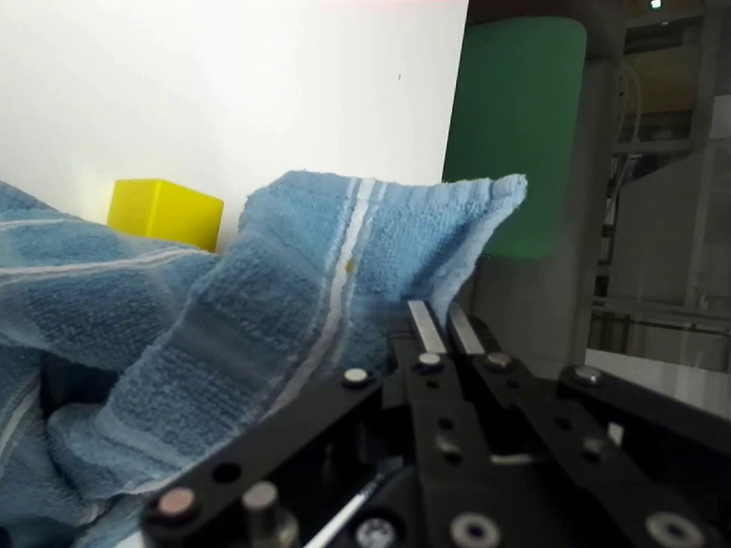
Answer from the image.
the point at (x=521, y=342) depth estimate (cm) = 152.7
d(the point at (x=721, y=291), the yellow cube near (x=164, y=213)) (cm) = 234.3
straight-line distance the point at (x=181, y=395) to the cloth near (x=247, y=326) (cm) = 3.1
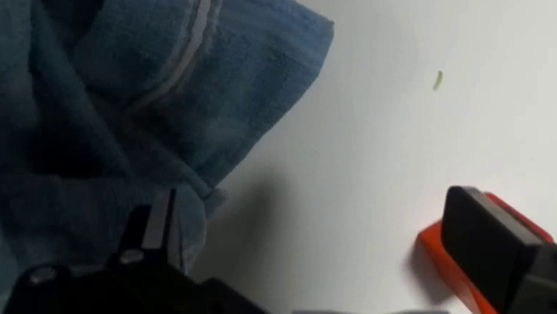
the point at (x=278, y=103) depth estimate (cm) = 21.1
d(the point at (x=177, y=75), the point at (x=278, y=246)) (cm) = 14.2
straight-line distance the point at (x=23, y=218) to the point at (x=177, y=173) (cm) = 7.2
